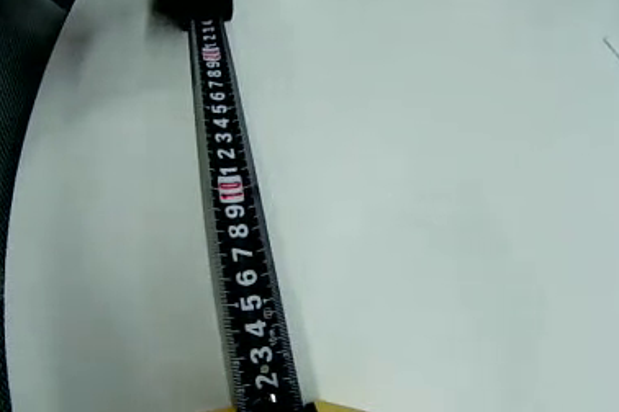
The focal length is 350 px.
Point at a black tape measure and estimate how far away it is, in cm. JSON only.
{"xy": [257, 345], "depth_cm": 12.4}
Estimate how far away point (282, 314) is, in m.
0.131
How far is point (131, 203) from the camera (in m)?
0.162
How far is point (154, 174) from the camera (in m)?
0.167
